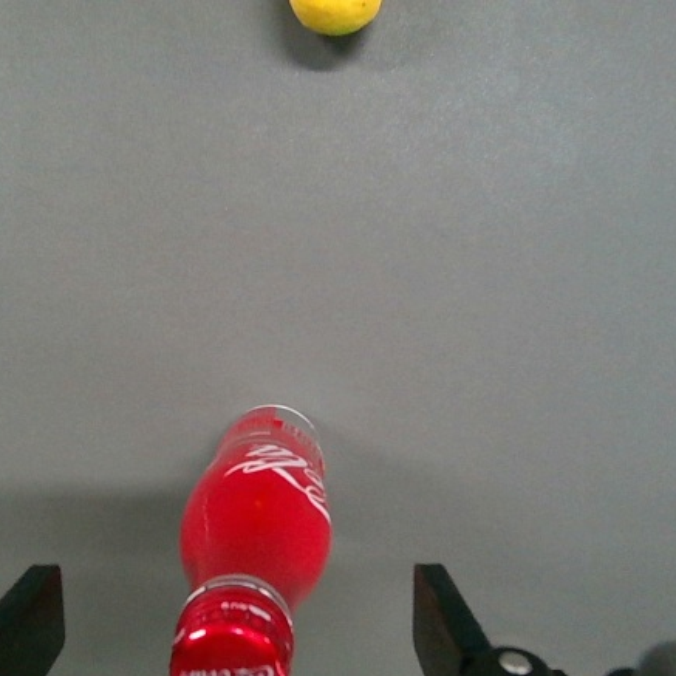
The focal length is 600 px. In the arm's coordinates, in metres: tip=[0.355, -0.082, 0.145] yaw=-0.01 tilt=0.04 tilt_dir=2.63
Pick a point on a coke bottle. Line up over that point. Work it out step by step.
Coke bottle: pixel (256, 518)
Spot straight below the gripper: (231, 576)
Gap right in the image ≈ 0.006 m
Gap up in the image ≈ 0.009 m
Image right, in the arm's axes = (cos(yaw), sin(yaw)) = (cos(-0.01), sin(-0.01)) = (1.000, -0.010)
Image up, in the arm's axes = (-sin(yaw), cos(yaw)) = (0.010, 1.000)
Move = gap right · image right + gap up · image up = 0.006 · (1.000, -0.010) + 0.009 · (0.010, 1.000) = (0.006, 0.009) m
Target = tip + move = (0.355, -0.082) + (0.006, 0.009) = (0.361, -0.073) m
Distance to move = √(0.006² + 0.009²) = 0.011 m
Lined up before moving (within 0.02 m)? 0.011 < 0.02, so yes
